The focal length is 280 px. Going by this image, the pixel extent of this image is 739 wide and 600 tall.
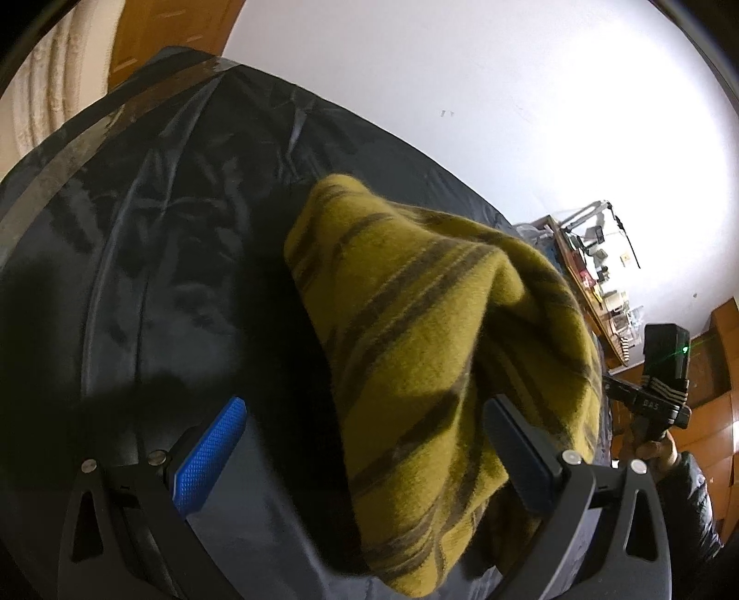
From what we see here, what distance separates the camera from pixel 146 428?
97mm

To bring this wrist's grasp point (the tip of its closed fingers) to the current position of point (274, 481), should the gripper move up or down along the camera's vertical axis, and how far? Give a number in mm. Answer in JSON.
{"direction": "down", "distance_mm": 58}

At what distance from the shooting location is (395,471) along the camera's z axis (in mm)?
89

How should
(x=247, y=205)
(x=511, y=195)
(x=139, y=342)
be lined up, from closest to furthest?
(x=139, y=342) < (x=247, y=205) < (x=511, y=195)

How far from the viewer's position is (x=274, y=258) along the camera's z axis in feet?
0.591

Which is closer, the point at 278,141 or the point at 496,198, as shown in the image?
the point at 278,141

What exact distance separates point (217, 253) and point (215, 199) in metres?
0.047

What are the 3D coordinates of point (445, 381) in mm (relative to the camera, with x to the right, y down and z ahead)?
(26, 25, 93)

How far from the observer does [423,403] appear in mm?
91

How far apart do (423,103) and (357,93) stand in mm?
319

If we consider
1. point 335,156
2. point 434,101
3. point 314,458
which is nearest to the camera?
point 314,458

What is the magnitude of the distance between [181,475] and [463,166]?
1577mm

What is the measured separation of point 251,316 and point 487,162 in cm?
149.7

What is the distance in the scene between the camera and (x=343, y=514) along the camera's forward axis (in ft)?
0.443

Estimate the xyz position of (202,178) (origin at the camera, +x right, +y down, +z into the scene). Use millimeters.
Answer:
(-126, -98, 167)

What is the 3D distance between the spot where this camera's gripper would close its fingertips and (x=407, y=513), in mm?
64

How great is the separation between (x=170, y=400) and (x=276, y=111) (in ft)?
0.913

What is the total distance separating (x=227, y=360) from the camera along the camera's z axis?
0.141 metres

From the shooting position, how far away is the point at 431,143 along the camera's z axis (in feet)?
4.024

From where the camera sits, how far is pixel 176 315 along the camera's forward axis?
13.2cm

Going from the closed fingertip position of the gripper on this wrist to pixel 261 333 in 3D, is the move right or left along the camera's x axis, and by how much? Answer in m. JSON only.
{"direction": "left", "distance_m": 0.064}

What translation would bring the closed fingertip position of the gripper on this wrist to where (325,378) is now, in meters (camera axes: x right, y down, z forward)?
(-0.027, 0.008, 0.038)

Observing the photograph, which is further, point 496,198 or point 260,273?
point 496,198

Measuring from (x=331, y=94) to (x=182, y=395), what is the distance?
1460 millimetres

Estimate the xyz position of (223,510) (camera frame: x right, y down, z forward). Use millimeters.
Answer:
(-74, 102, 100)

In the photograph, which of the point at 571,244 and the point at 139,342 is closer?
the point at 139,342

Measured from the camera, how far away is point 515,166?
120.4 centimetres
